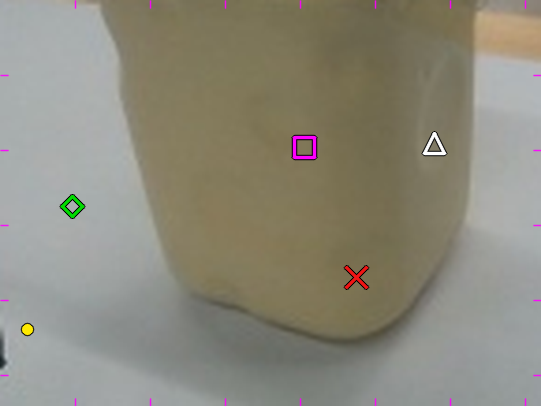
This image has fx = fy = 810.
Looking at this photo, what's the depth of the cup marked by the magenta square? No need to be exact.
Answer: 20cm.
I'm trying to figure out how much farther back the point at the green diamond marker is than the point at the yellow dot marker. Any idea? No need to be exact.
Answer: 6cm.
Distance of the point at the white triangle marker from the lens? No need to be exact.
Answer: 22cm.
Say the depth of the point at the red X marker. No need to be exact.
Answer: 22cm.
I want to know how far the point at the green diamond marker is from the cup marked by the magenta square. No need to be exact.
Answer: 15cm.
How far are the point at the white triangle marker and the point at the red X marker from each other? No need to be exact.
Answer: 4cm.
